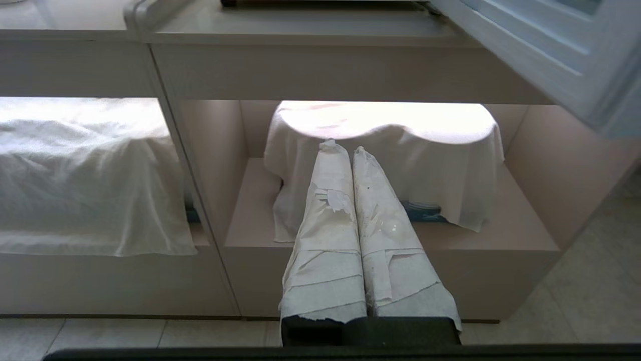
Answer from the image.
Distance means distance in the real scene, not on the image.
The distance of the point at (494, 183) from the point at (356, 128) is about 14.1 in.
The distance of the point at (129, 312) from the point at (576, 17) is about 48.1 in.
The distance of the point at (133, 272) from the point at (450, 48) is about 35.1 in.
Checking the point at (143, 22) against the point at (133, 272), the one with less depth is the point at (143, 22).
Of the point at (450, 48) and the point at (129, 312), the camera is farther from the point at (129, 312).
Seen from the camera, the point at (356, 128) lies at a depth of 28.0 in.
